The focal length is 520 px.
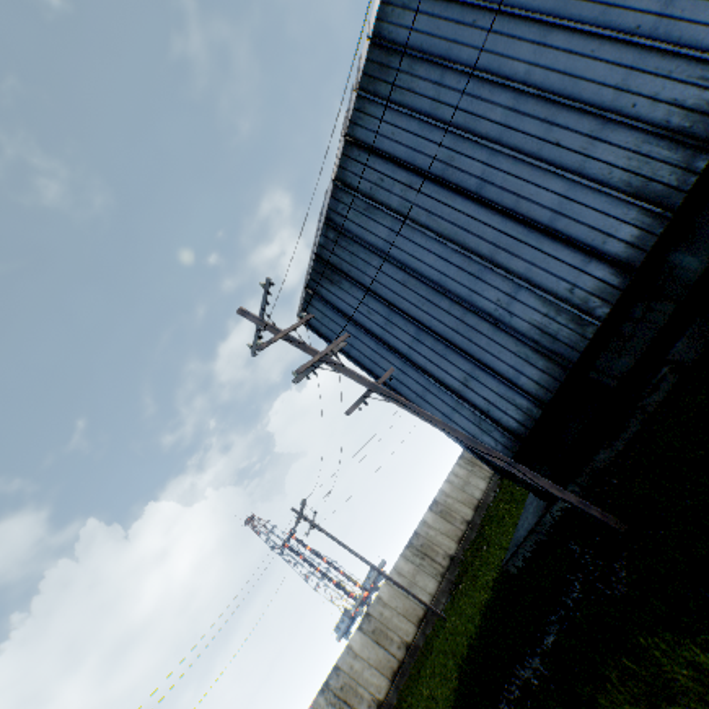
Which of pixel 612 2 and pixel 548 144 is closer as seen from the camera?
pixel 612 2

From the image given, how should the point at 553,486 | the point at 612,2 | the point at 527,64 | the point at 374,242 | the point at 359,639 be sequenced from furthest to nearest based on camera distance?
the point at 359,639 > the point at 374,242 > the point at 527,64 > the point at 612,2 > the point at 553,486

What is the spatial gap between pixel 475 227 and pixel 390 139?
392 centimetres

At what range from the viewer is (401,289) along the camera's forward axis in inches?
695

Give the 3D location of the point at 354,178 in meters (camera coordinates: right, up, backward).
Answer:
(-0.08, 5.93, -17.64)

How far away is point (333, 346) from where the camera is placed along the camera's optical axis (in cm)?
1256

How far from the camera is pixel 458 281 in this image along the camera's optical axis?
16263 millimetres

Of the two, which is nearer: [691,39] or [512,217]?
[691,39]

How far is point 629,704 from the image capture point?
677cm

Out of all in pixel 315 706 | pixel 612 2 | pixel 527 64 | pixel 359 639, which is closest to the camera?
pixel 612 2

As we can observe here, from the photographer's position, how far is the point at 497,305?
15694 mm

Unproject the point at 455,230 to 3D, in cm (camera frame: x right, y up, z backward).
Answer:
(289, 367, -1587)

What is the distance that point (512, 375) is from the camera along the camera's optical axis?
1601cm

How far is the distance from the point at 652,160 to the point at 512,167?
315 cm

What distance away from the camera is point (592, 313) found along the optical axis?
46.4ft

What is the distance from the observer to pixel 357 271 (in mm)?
18665

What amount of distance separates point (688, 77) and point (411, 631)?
28782 millimetres

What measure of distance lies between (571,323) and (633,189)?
3479 mm

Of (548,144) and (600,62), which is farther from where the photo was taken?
(548,144)

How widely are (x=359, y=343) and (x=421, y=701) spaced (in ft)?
45.4

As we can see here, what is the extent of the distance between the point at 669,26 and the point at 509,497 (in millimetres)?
24069

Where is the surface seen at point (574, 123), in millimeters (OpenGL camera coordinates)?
(5145, 5529, -13172)

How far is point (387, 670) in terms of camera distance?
92.5 ft
